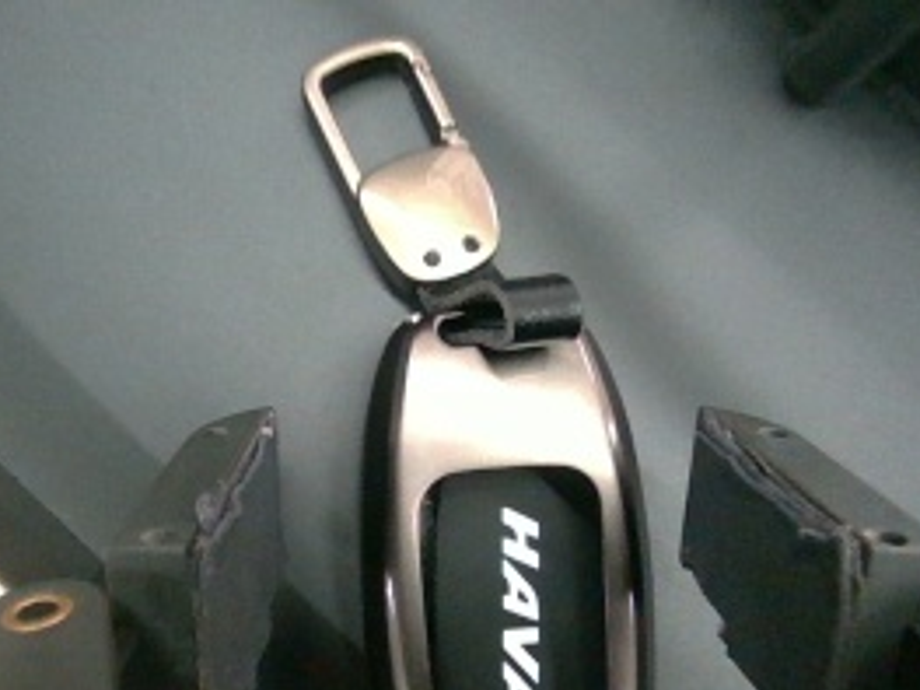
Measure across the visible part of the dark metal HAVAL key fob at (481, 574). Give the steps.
Actual span ≈ 3.8 cm
Edges: (365, 574), (648, 574)
Span in the image = 648 - 365 = 283 px
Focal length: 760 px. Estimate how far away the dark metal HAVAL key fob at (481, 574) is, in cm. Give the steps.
Depth = focal length * actual span / span in the image = 760 * 3.8 / 283 = 10.2 cm
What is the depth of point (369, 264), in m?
0.127
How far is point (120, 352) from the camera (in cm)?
12.4
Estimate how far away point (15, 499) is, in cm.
12.1
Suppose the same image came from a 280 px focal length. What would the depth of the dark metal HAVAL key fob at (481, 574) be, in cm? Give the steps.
Depth = focal length * actual span / span in the image = 280 * 3.8 / 283 = 3.8 cm
